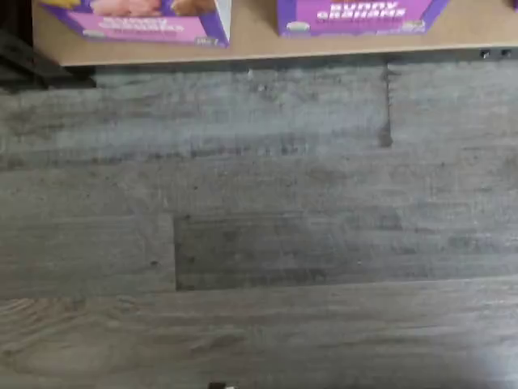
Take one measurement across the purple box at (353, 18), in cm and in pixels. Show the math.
Physical size ≈ 13.4 cm
Endpoints: (278, 18), (435, 18)
Size in the image = 435 - 278 = 157 px
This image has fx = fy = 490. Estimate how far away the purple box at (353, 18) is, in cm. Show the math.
Distance = focal length * physical size / size in the image = 490 * 13.4 / 157 = 41.8 cm
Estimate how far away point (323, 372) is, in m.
0.52
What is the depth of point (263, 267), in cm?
53.0
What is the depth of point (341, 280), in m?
0.52
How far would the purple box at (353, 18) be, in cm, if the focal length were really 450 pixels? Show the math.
Distance = focal length * physical size / size in the image = 450 * 13.4 / 157 = 38.4 cm
